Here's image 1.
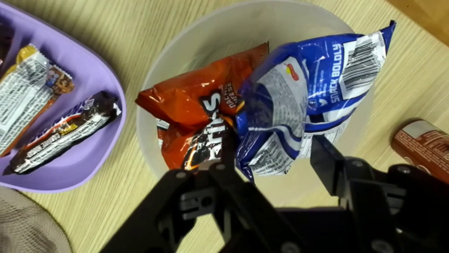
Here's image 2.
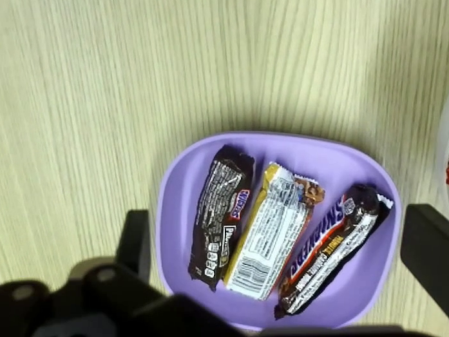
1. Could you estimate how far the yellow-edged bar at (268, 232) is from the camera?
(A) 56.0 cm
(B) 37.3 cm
(B)
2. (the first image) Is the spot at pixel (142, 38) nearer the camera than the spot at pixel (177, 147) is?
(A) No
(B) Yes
(A)
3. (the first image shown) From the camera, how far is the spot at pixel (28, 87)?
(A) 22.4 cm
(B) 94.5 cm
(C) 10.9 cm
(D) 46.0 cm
(A)
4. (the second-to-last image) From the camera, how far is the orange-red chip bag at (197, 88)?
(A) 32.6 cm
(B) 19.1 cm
(B)
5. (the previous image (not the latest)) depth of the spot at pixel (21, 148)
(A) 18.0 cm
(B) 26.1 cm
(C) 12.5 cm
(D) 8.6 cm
(B)
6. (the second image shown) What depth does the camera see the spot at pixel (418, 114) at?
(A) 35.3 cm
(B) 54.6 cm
(A)
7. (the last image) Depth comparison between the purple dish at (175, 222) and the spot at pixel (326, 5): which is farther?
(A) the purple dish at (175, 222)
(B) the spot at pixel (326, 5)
(A)
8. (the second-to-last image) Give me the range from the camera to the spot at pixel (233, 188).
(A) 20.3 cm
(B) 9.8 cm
(B)
